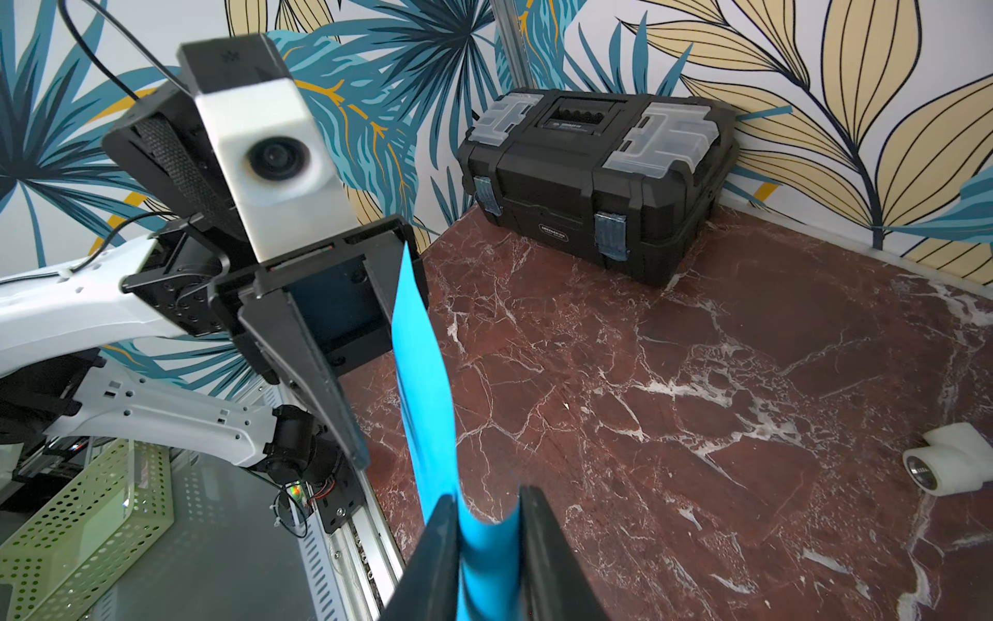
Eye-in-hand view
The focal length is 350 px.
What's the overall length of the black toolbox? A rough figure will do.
16 inches
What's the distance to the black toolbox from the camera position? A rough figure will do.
18 inches
